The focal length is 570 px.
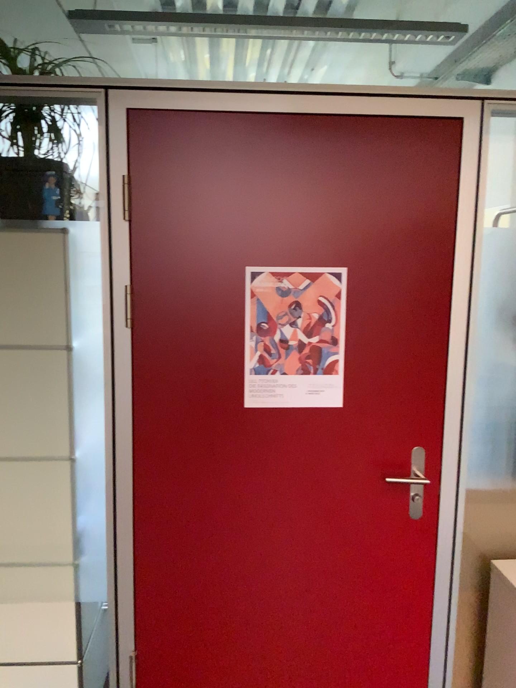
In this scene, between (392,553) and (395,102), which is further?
(392,553)

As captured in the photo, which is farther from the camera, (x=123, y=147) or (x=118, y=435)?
(x=118, y=435)

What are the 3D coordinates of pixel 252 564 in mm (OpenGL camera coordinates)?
(-13, -706, -1770)

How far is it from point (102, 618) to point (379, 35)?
2.61m

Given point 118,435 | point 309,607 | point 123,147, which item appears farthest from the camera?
point 309,607

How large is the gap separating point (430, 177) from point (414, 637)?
144 centimetres

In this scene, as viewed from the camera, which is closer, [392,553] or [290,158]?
[290,158]

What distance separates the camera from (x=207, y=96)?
5.11 feet

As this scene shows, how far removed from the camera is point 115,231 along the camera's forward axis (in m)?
1.61

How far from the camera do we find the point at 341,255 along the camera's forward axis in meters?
1.67

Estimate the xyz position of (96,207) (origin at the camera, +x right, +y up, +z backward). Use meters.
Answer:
(-0.46, 0.37, -1.62)

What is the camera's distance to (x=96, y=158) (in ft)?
5.24

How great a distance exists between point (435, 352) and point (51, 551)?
4.47 ft

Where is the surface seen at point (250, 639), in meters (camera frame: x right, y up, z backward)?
(-0.02, -0.95, -1.80)

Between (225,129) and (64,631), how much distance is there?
1.67 m

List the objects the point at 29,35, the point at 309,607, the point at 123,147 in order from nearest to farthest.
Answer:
the point at 123,147
the point at 309,607
the point at 29,35

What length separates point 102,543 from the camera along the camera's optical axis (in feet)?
5.99

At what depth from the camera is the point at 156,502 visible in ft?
5.65

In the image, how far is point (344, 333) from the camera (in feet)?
5.57

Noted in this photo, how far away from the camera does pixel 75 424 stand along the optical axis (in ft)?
5.83

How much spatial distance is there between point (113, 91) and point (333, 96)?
23.9 inches

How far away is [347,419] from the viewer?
1.73 m

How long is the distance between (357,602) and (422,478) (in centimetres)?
45
